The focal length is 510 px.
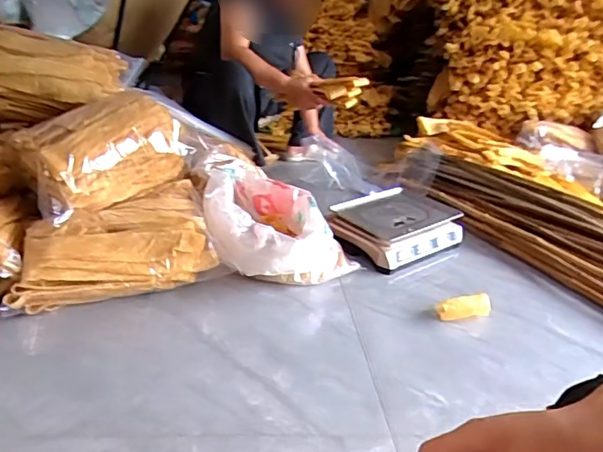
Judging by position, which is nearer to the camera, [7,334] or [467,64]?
[7,334]

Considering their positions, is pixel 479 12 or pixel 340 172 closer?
pixel 340 172

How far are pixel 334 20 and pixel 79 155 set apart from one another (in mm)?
1712

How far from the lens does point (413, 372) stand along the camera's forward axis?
3.190ft

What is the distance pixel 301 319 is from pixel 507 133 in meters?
1.579

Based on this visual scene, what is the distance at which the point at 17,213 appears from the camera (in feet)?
3.832

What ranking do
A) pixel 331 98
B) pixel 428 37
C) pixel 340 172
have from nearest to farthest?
pixel 331 98 < pixel 340 172 < pixel 428 37

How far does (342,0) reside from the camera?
256.4 cm

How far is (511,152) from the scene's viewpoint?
1948 mm

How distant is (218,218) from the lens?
3.970 feet

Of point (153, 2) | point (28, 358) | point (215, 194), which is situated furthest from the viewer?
point (153, 2)

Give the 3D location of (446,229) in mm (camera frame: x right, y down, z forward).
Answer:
(395, 11, 1408)

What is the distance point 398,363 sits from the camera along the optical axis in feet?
3.266

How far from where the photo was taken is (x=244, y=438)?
80.9 centimetres

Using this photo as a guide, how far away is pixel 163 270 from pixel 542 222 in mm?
1061

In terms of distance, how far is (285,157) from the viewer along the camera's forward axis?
2093 millimetres

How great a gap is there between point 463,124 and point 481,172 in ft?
1.903

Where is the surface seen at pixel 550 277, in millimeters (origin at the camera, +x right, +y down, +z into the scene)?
(634, 132, 1333)

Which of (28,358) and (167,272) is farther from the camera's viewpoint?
(167,272)

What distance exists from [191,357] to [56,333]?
11.41 inches

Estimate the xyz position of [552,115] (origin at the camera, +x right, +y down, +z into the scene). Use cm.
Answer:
(107.3, -47.5, 223.9)

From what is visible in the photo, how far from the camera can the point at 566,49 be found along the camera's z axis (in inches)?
85.38

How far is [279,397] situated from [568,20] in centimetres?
206.9
